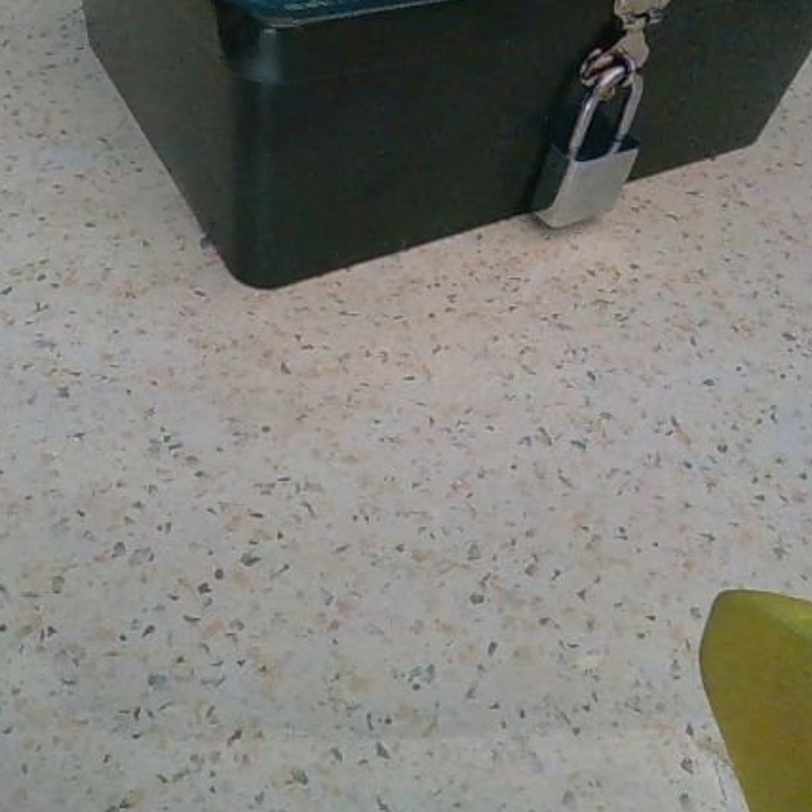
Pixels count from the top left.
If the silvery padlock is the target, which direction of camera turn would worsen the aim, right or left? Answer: left
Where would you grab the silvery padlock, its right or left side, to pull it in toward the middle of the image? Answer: left
